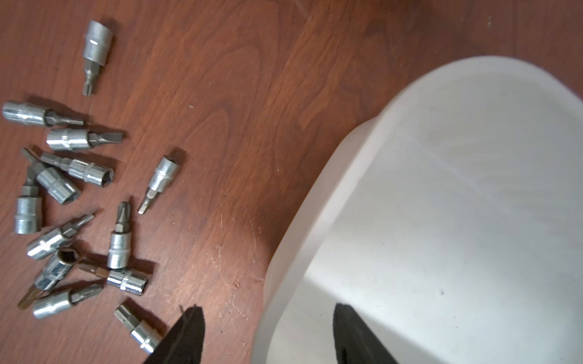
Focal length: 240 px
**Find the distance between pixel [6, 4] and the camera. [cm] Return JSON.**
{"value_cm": 10.6}

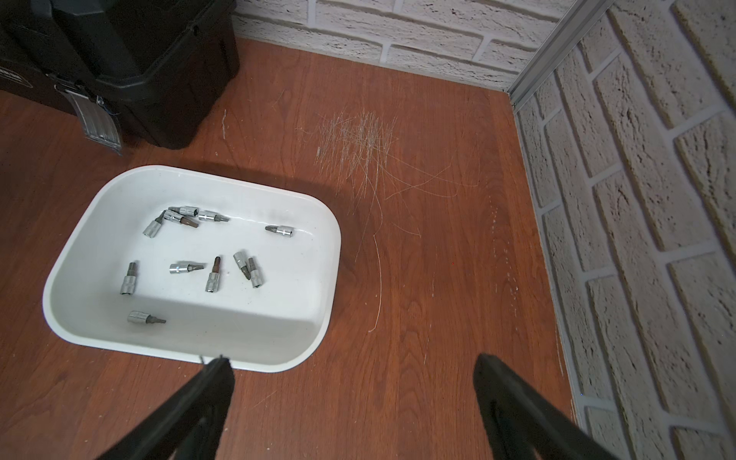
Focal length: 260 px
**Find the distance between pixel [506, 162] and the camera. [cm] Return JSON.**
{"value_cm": 43.5}

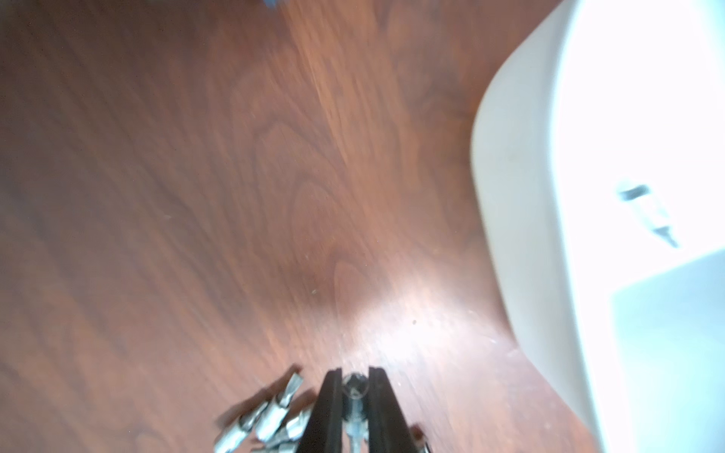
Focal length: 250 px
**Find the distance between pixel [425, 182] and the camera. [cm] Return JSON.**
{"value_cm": 12.0}

